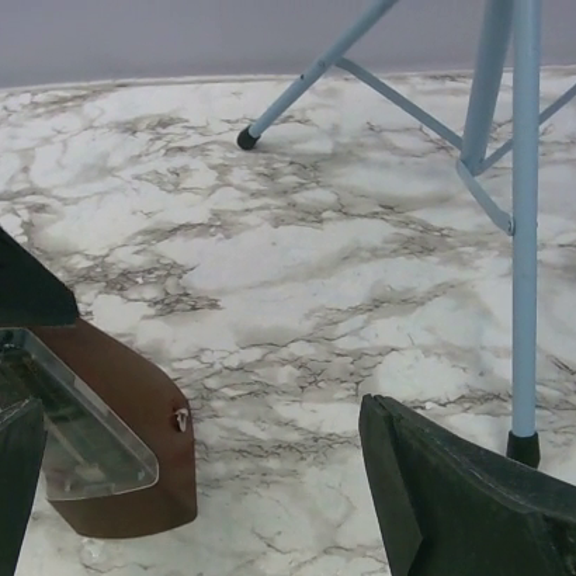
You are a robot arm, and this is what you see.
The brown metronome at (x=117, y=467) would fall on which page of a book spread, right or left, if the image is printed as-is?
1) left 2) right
1
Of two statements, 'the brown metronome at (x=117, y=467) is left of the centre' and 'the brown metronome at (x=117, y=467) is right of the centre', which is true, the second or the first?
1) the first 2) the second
1
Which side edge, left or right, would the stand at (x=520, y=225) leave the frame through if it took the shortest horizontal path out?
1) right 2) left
1
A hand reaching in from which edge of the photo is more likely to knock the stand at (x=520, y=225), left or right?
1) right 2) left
1
